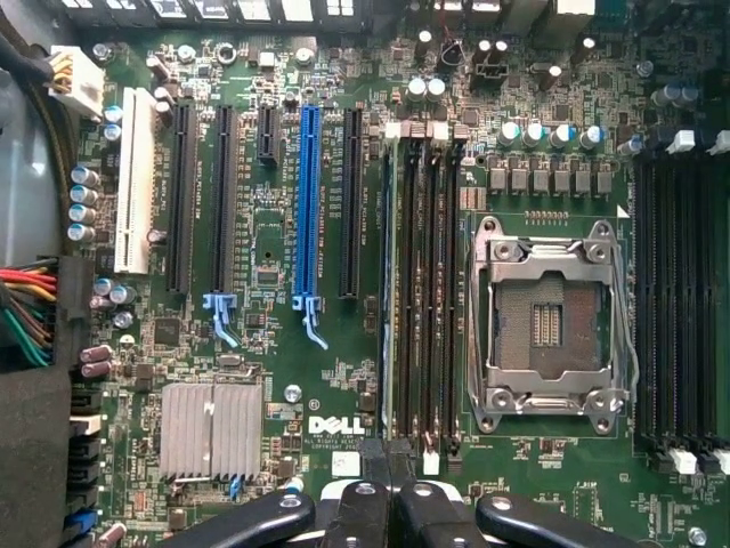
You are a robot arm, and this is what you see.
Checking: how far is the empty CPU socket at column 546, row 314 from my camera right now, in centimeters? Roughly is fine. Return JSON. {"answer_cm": 22}
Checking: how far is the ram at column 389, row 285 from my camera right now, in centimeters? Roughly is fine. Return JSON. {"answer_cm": 20}
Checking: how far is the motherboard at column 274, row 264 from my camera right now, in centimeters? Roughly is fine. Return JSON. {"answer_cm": 22}
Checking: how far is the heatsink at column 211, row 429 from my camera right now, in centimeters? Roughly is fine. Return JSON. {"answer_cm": 21}
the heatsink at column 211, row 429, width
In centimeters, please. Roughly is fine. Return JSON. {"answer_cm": 4}
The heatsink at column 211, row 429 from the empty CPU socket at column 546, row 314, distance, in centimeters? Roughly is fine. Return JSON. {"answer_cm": 17}
